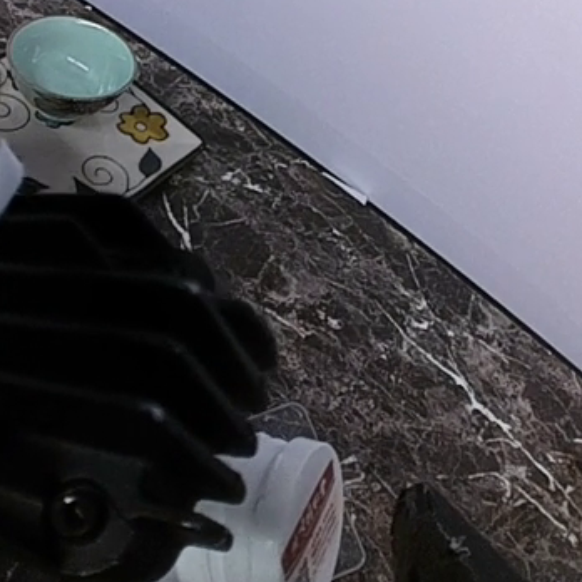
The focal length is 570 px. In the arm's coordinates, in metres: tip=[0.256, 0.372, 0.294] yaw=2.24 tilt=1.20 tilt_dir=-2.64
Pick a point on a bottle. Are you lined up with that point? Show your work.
Bottle: pixel (278, 566)
Spot straight below the gripper: (240, 514)
Gap right in the picture ≈ 0.005 m
Gap up in the picture ≈ -0.010 m
Picture right, in the arm's axes = (cos(yaw), sin(yaw)) = (cos(2.24), sin(2.24)) = (-0.620, 0.784)
Picture up, in the arm's axes = (-sin(yaw), cos(yaw)) = (-0.784, -0.620)
Move = gap right * picture right + gap up * picture up = 0.005 * (-0.620, 0.784) + (-0.010) * (-0.784, -0.620) = (0.005, 0.010) m
Target = tip + move = (0.256, 0.372) + (0.005, 0.010) = (0.261, 0.382) m
Length of the move = sqrt(0.005^2 + 0.010^2) = 0.011 m
Lined up (within 0.02 m)? 0.011 < 0.02, so yes
